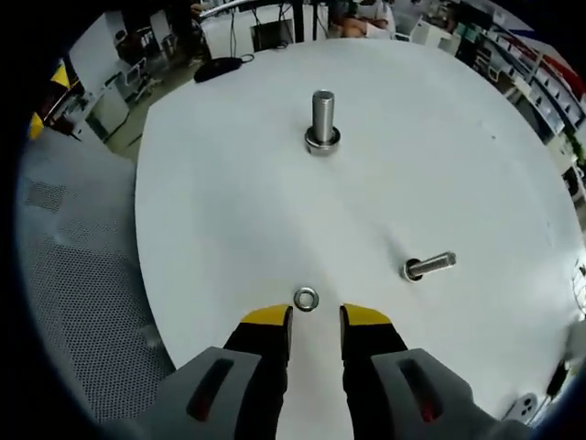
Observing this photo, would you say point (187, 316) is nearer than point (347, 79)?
Yes

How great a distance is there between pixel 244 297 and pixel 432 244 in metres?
0.171

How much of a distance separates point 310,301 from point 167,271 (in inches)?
5.55

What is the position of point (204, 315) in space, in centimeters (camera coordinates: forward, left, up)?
(13.5, 8.8, -8.2)

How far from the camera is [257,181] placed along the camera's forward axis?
0.593 feet

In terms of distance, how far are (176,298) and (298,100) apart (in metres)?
0.277

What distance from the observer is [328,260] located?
151 mm

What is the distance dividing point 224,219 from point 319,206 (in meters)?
0.087

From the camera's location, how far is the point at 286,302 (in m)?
0.140

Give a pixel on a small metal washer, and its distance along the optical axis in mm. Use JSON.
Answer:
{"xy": [306, 300], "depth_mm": 140}

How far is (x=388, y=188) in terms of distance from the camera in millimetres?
174

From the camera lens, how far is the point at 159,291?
0.464ft

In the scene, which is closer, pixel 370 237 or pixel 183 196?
pixel 370 237

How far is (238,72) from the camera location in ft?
0.940

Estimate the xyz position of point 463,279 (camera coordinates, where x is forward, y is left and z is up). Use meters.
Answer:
(0.137, -0.152, -0.057)

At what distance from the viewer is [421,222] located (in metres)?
0.160

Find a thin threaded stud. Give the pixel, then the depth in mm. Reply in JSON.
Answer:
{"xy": [429, 267], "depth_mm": 109}

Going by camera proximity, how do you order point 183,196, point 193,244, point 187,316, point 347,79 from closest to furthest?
point 187,316 → point 193,244 → point 183,196 → point 347,79

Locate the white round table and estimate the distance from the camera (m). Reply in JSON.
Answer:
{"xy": [228, 201], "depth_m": 0.174}

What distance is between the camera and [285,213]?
0.549 ft

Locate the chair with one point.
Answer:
(64, 238)
